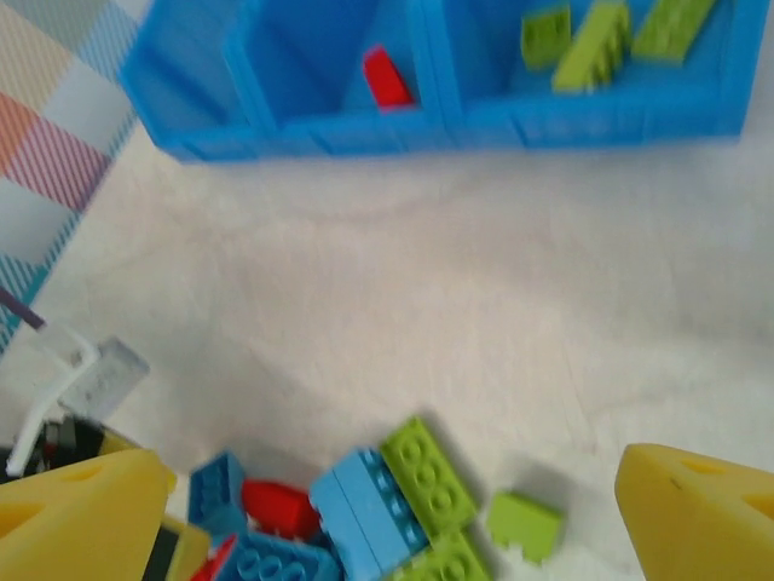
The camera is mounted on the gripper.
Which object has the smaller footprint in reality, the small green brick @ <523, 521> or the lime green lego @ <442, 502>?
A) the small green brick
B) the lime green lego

A) the small green brick

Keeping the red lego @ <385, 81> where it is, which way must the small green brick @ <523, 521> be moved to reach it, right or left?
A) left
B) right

A) left

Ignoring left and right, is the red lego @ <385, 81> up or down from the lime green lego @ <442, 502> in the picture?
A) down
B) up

B) up

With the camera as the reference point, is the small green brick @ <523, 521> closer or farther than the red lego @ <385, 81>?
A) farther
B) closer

B) closer

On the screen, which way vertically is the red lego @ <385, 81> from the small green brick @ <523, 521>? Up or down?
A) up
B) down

A) up

